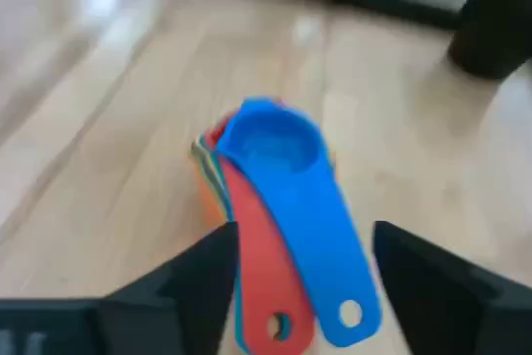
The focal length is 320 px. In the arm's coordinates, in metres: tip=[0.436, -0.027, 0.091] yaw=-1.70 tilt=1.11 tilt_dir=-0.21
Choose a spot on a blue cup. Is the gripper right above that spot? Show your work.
Blue cup: at (275, 148)
Going straight down, the gripper lands at: (290, 268)
Error right in the image ≈ -0.007 m
Error up in the image ≈ 0.064 m
Image right, in the arm's axes = (cos(yaw), sin(yaw)) = (cos(-1.70), sin(-1.70)) = (-0.129, -0.992)
Image up, in the arm's axes = (-sin(yaw), cos(yaw)) = (0.992, -0.129)
Move = error right · image right + error up · image up = -0.007 · (-0.129, -0.992) + 0.064 · (0.992, -0.129) = (0.064, -0.001) m
Target = tip + move = (0.436, -0.027) + (0.064, -0.001) = (0.500, -0.028) m
Distance to move = √(0.064² + (-0.001)²) = 0.064 m
Lined up (within 0.02 m)? 0.064 ≥ 0.02, so no
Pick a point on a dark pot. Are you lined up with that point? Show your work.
Dark pot: at (502, 32)
Going straight down, the gripper lands at: (290, 268)
Error right in the image ≈ 0.235 m
Error up in the image ≈ 0.279 m
Image right, in the arm's axes = (cos(yaw), sin(yaw)) = (cos(-1.70), sin(-1.70)) = (-0.129, -0.992)
Image up, in the arm's axes = (-sin(yaw), cos(yaw)) = (0.992, -0.129)
Move = error right · image right + error up · image up = 0.235 · (-0.129, -0.992) + 0.279 · (0.992, -0.129) = (0.246, -0.269) m
Target = tip + move = (0.436, -0.027) + (0.246, -0.269) = (0.682, -0.296) m
Distance to move = √(0.246² + (-0.269)²) = 0.365 m
Lined up (within 0.02 m)? 0.365 ≥ 0.02, so no
